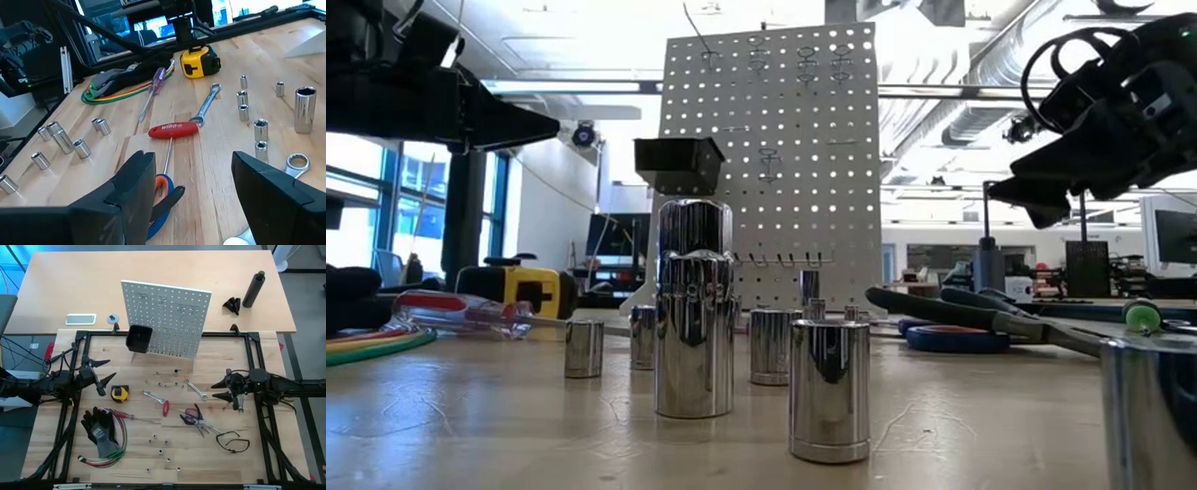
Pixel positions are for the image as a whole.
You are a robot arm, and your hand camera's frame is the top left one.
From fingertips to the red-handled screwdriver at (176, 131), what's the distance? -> 0.221 m
